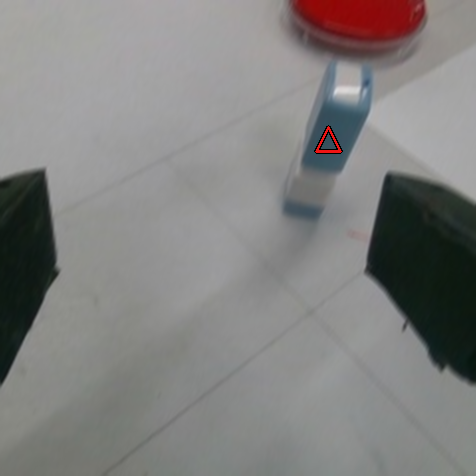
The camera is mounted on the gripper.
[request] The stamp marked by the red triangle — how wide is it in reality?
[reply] About 16 mm.
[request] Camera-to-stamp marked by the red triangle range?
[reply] About 141 mm.
